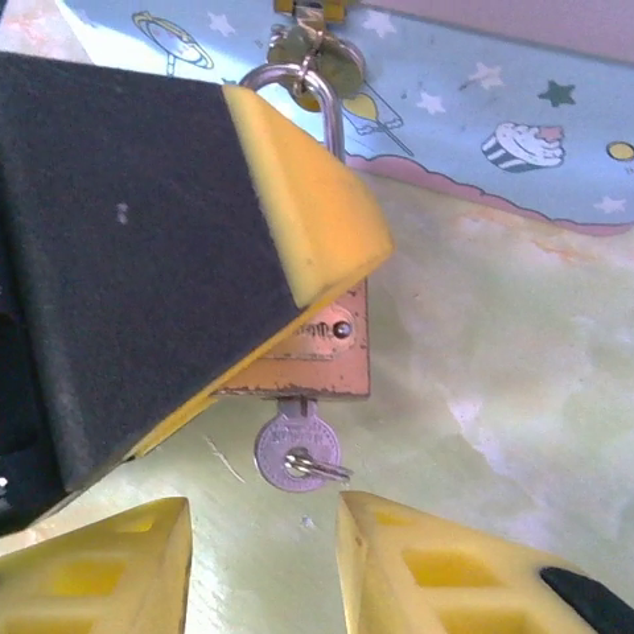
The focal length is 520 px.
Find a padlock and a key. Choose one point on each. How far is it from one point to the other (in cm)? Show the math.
Padlock: at (324, 359), depth ≈ 9.2 cm
Key: at (297, 448), depth ≈ 9.9 cm
Difference across the image ≈ 1.8 cm
Depth difference = 9.9 − 9.2 = 0.7 cm
Distance = √(difference across the image² + depth difference²) = √(1.8² + 0.7²) = 1.9 cm
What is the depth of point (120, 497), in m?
0.14
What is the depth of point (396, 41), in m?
0.10
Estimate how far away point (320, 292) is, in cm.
6.9
